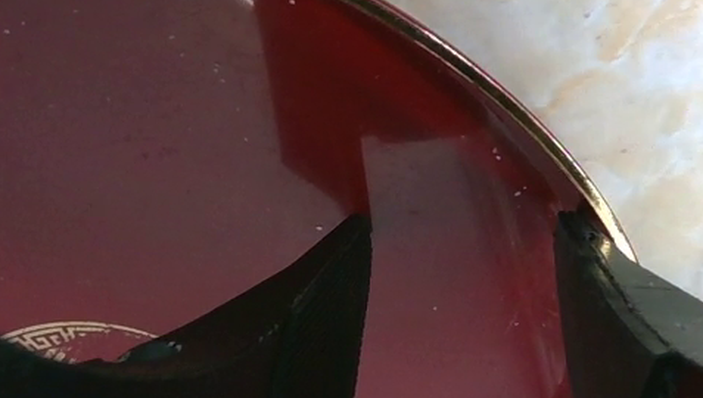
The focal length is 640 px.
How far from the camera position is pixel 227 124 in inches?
5.30

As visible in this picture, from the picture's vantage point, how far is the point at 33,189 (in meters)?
0.144

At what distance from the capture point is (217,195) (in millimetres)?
145

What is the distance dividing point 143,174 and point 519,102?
81mm

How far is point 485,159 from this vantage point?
0.138m

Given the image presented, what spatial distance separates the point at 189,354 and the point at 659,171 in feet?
0.392

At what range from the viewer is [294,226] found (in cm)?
15.1

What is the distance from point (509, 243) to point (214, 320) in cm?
8.1

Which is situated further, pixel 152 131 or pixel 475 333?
pixel 475 333

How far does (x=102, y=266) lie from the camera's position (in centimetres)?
15.7

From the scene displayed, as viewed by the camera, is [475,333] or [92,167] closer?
[92,167]

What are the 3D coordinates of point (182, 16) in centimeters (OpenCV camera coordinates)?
(-3.0, -3.3, 12.1)

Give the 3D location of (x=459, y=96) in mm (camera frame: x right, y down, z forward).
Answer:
(22, -21, 130)

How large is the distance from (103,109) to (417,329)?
9.0 centimetres

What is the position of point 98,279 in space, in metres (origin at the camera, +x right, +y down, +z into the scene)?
(-0.057, 0.018, 0.159)

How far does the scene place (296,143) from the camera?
0.137 metres

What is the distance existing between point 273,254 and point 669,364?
0.338ft

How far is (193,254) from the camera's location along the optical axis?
0.155 m

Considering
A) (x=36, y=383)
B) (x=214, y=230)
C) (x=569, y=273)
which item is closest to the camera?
(x=36, y=383)

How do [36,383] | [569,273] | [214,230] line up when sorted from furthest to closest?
[214,230] → [569,273] → [36,383]

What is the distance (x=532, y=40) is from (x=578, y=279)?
50mm

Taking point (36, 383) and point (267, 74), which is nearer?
point (36, 383)

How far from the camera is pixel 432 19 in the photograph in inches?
4.95
